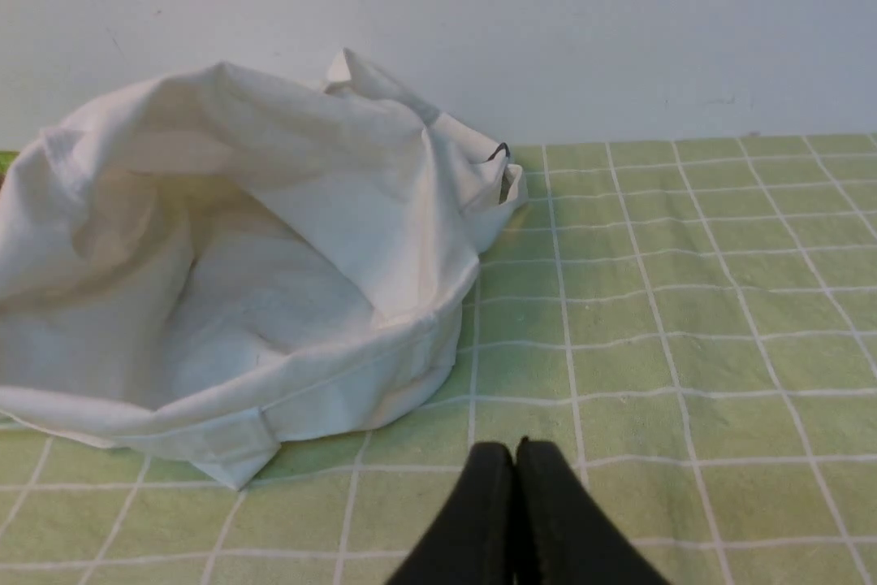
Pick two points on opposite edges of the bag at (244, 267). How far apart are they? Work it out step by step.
Physical size ≈ 19.9 cm
Opposite edges: (9, 169), (454, 355)
Size in the image = √((454 - 9)² + (355 - 169)²) = 482 px
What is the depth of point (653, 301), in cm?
40.7
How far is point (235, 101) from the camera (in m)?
0.34
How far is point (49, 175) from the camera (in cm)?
29.3
